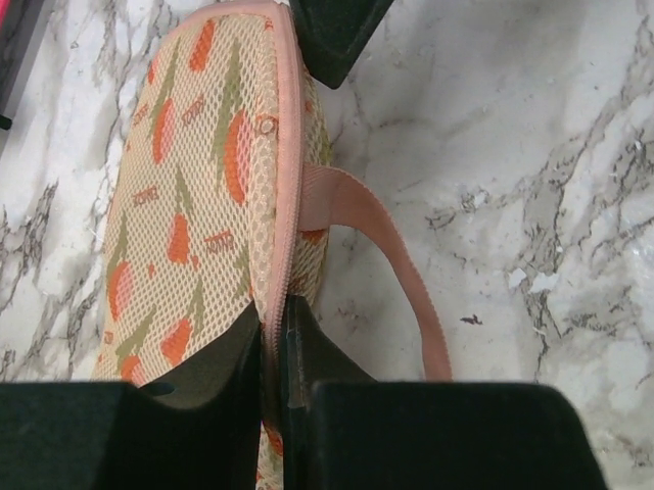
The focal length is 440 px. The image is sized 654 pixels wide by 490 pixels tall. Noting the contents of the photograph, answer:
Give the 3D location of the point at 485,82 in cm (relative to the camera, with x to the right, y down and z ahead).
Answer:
(7.3, -7.5, 20.9)

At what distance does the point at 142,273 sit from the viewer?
201 millimetres

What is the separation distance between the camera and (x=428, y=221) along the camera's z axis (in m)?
0.209

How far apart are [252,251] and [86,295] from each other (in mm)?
204

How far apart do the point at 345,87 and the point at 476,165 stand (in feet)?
0.260

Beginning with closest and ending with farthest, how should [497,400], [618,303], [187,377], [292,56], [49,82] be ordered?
[497,400], [187,377], [292,56], [618,303], [49,82]

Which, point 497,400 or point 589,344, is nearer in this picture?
point 497,400

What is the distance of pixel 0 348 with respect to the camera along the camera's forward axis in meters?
0.298

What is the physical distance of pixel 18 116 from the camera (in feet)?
1.064

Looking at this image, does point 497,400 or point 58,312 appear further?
point 58,312

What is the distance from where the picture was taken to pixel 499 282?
0.643ft

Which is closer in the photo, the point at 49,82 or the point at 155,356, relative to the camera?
the point at 155,356

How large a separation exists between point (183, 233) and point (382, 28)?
0.148 metres

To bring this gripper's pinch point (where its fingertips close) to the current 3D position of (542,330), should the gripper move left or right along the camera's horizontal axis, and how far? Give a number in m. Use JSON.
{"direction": "right", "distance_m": 0.106}

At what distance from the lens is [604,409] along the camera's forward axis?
177 mm

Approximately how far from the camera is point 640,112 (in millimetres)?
187

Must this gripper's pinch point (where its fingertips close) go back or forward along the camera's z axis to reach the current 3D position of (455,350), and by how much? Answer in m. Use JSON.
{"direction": "forward", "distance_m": 0.050}

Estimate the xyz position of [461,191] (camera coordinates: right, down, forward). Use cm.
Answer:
(6.1, -2.4, 20.6)

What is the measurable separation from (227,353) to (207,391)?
0.84 inches

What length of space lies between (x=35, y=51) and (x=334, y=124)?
0.865 feet

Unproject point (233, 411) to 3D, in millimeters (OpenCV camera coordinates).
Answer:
(-15, 26, 68)

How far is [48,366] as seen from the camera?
28.0 cm

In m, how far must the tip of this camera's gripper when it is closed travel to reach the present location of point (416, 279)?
0.083

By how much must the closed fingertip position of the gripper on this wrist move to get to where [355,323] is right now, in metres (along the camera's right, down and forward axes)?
(0.030, 0.017, 0.067)

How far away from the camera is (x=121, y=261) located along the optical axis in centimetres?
21.7

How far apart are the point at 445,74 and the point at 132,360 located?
0.200 m

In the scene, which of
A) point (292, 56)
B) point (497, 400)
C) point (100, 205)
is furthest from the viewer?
point (100, 205)
